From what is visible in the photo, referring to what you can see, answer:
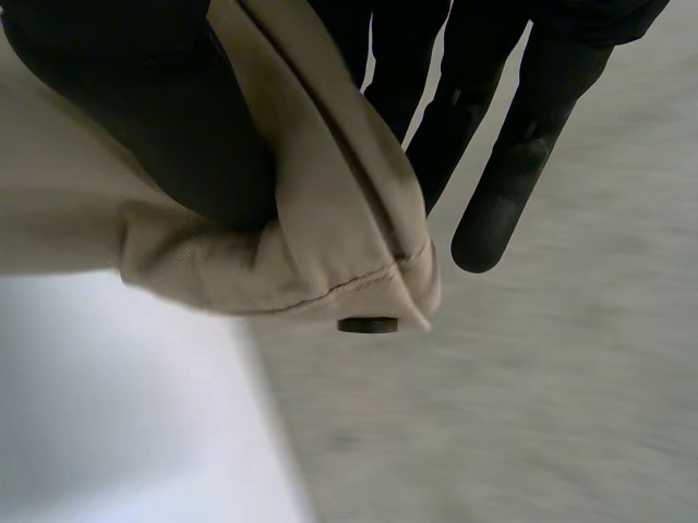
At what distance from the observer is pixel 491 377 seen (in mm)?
467

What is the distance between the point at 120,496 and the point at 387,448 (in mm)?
282

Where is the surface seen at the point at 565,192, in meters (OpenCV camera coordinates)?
(0.252, -0.075, 0.488)

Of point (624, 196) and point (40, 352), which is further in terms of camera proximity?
point (624, 196)

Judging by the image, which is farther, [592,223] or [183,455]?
[592,223]

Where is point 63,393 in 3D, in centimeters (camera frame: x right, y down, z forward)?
(-18.8, 9.1, 28.5)

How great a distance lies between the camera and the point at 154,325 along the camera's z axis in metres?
0.41

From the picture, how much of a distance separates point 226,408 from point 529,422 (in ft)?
1.04

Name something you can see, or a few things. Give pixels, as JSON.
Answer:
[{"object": "dark button", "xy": [368, 325]}]

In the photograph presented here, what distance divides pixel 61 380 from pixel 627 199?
55.3cm

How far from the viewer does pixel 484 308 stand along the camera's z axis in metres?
0.48

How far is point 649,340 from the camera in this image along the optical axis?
1.421 feet

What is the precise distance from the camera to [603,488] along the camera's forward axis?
41.8 cm

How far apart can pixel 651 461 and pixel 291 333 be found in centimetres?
39.8

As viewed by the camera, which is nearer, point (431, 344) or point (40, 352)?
point (40, 352)

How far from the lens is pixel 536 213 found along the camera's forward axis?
1.618 feet

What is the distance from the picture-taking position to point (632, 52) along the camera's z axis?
497 mm

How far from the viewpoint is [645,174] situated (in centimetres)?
46.7
